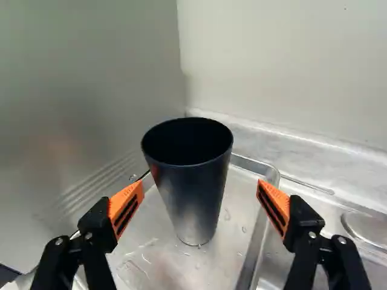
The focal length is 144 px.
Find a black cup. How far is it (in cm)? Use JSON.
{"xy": [192, 186], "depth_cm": 12.8}
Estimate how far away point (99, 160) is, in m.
0.20
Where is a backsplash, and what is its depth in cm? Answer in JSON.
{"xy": [291, 136], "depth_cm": 28.9}
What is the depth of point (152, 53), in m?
0.22
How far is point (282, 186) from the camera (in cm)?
29.9
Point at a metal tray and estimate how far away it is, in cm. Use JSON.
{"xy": [148, 256], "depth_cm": 20.2}
